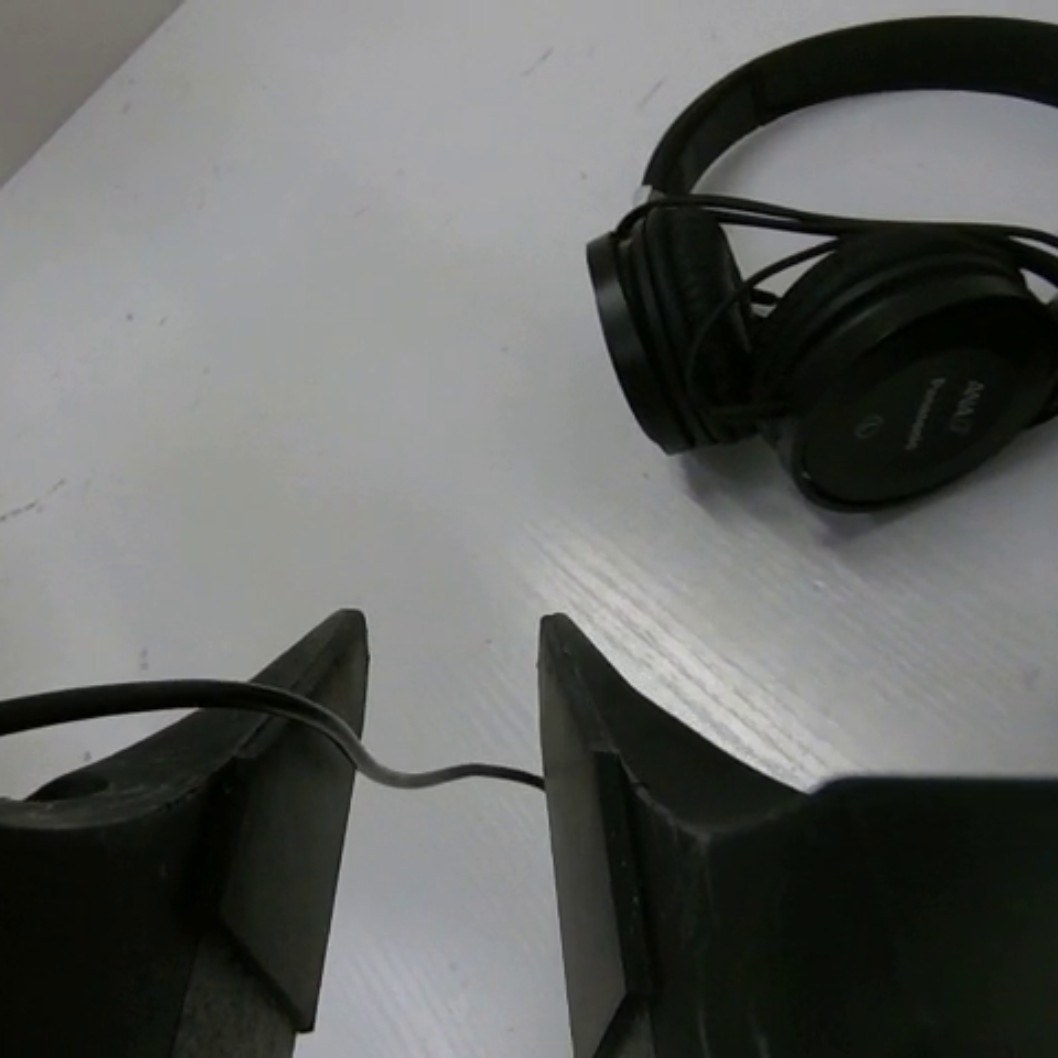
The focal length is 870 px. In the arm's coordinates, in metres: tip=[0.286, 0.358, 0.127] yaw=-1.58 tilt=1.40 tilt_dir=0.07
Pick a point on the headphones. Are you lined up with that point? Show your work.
Headphones: at (911, 351)
Spot straight below the gripper: (629, 769)
Gap right in the image ≈ 0.086 m
Gap up in the image ≈ 0.069 m
Image right, in the arm's axes = (cos(yaw), sin(yaw)) = (cos(-1.58), sin(-1.58)) = (-0.009, -1.000)
Image up, in the arm's axes = (-sin(yaw), cos(yaw)) = (1.000, -0.009)
Move = gap right × image right + gap up × image up = 0.086 × (-0.009, -1.000) + 0.069 × (1.000, -0.009) = (0.068, -0.087) m
Target = tip + move = (0.286, 0.358) + (0.068, -0.087) = (0.354, 0.271) m
Distance to move = √(0.068² + (-0.087)²) = 0.110 m
Lined up (within 0.02 m)? 0.110 ≥ 0.02, so no
